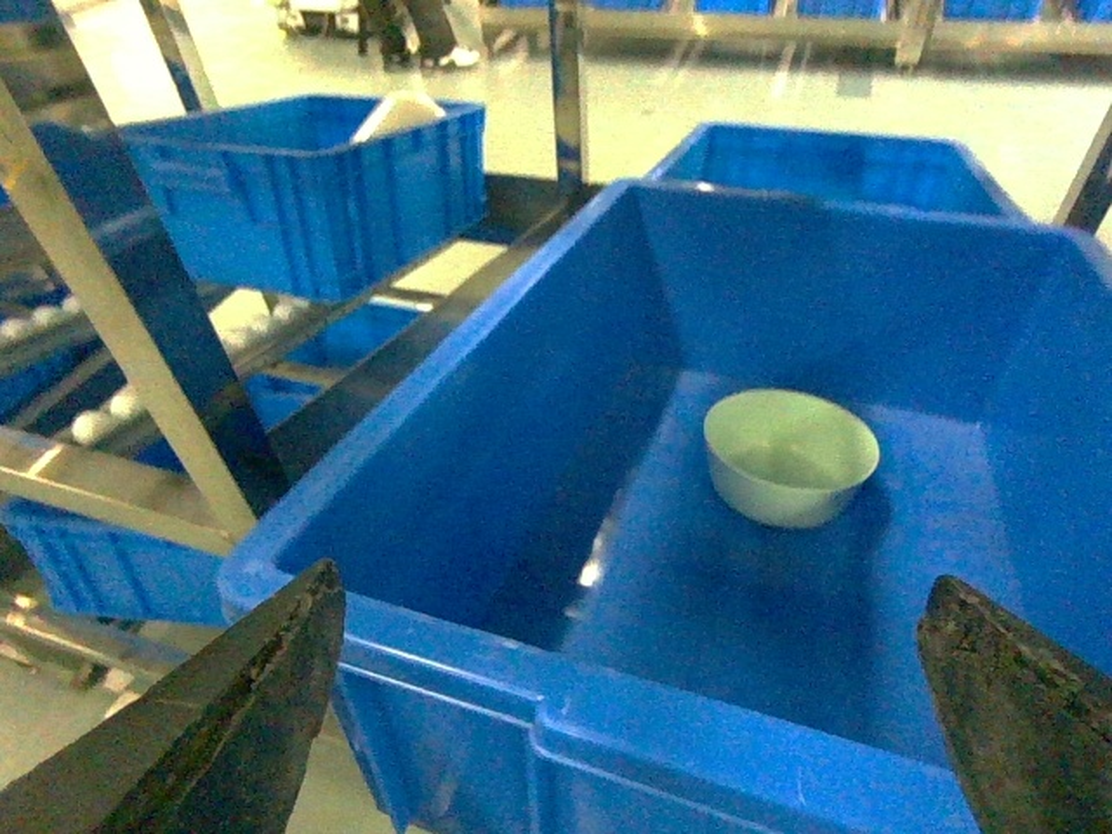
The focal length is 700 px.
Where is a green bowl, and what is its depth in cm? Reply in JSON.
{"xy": [793, 454], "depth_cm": 54.9}
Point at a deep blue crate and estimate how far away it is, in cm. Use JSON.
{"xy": [574, 728], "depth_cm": 17.5}
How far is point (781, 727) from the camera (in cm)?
17.3
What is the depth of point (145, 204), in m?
0.341
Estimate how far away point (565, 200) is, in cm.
100.2
